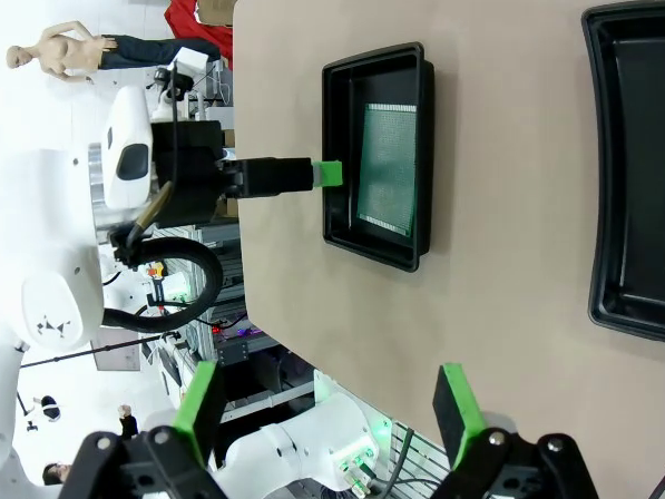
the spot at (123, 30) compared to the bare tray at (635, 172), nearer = bare tray at (635, 172)
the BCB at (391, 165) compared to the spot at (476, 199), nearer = spot at (476, 199)
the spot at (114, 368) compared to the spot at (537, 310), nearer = spot at (537, 310)
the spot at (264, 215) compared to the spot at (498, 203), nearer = spot at (498, 203)
